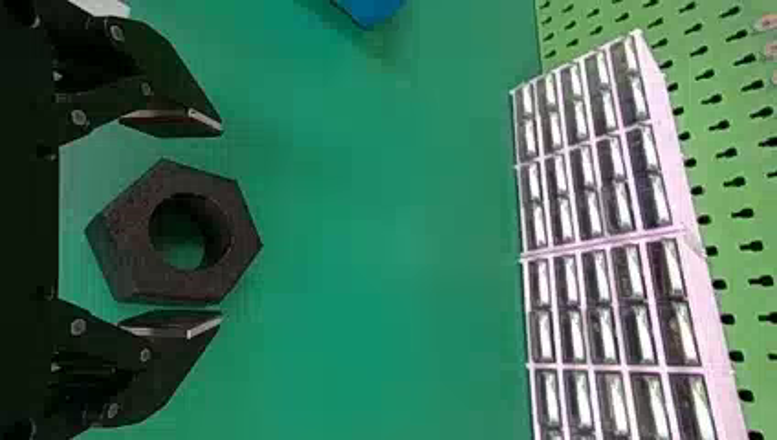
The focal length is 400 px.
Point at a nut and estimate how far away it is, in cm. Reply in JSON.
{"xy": [176, 187], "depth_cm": 24.0}
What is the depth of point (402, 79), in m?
0.520
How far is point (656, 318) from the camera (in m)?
0.485
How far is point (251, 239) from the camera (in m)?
0.271
